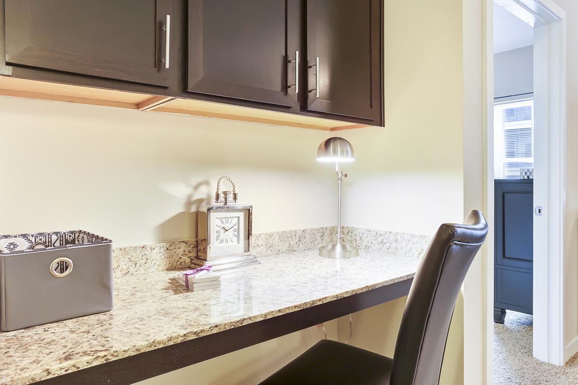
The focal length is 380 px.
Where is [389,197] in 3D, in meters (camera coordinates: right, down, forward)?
(0.51, 0.02, 1.92)

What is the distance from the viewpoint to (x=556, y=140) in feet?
8.11

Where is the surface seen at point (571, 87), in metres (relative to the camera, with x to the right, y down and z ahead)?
(1.94, -0.72, 2.61)

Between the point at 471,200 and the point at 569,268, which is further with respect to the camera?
the point at 569,268

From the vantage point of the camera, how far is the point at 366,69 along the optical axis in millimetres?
1774

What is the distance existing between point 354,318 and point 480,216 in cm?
113

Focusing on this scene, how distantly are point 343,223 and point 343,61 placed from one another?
89 centimetres

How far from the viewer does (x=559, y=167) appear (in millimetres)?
2453

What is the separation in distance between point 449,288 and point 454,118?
961mm

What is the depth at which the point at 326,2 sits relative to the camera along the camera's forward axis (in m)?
1.59

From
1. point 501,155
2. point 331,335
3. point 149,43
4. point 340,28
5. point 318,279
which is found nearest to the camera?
point 149,43

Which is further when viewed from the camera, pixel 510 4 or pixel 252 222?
pixel 510 4

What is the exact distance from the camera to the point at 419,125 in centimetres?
179

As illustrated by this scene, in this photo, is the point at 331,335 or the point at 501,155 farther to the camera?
the point at 501,155

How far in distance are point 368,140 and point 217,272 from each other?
108cm

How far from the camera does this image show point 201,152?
160cm

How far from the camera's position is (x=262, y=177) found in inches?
71.2

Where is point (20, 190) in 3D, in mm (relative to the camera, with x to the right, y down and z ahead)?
(-837, -5, 1182)

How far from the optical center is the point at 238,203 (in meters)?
1.71

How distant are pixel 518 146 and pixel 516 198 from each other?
1.53 m

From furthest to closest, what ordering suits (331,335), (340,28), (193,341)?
1. (331,335)
2. (340,28)
3. (193,341)

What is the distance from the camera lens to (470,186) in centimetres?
166

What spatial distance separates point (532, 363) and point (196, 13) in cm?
284
